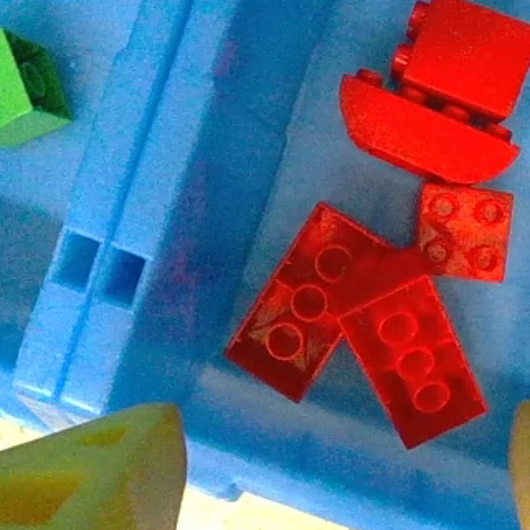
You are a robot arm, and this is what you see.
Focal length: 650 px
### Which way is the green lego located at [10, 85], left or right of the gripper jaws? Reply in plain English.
The lateral correction needed for the green lego located at [10, 85] is to the left.

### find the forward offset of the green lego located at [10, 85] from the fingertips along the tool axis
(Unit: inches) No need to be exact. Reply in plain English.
The fingertips would draw level with the green lego located at [10, 85] after a forward move of 6 in.

